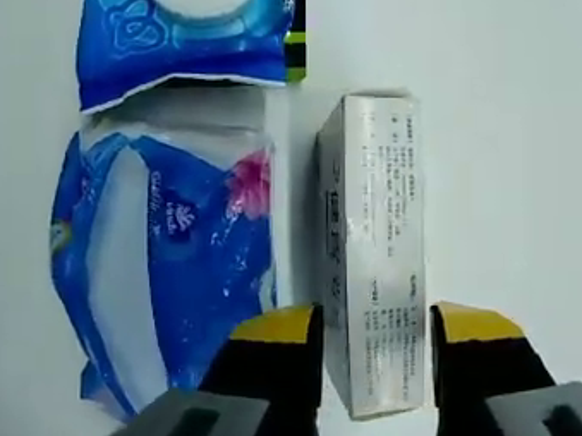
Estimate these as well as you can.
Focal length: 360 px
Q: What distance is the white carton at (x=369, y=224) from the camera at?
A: 115 mm
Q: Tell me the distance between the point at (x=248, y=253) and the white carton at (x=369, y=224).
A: 49 mm
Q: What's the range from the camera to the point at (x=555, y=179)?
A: 179 mm
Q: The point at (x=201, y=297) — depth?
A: 125 mm
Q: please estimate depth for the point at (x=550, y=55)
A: 176 mm
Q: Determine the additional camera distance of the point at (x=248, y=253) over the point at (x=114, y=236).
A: 22 mm
